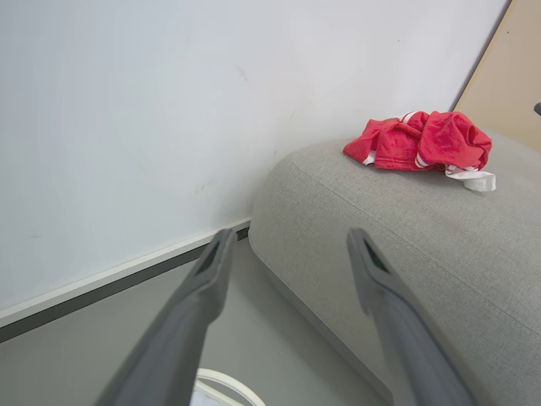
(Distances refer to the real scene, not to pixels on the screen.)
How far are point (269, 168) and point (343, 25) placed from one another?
360 millimetres

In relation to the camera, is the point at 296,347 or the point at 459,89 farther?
the point at 459,89

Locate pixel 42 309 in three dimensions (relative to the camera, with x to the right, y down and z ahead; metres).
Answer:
(-0.401, 0.188, 0.477)

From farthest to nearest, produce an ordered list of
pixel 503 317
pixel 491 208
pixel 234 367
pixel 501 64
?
pixel 501 64 → pixel 234 367 → pixel 491 208 → pixel 503 317

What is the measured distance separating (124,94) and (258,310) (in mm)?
488

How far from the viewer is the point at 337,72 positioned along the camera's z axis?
26.73 inches

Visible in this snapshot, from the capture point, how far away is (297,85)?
61.5cm

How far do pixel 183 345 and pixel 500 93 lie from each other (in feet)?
5.689

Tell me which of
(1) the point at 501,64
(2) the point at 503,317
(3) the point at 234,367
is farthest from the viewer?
(1) the point at 501,64

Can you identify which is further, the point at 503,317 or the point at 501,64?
the point at 501,64

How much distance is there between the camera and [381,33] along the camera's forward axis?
70.7 centimetres

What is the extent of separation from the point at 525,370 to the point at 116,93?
0.633m

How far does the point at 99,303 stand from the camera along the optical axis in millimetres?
561

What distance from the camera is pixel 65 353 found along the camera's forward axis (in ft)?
1.553

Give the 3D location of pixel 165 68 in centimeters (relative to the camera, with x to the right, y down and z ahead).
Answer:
(-15.4, -19.9, 41.9)

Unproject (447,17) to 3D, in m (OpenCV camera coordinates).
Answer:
(0.586, -0.619, 0.884)

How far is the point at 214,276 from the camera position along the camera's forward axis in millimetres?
82

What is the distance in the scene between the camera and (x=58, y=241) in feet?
1.467

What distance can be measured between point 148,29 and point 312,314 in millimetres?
533

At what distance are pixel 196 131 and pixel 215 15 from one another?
0.183 meters

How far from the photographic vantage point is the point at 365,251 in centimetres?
9.0

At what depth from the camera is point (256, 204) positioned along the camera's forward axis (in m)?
0.576
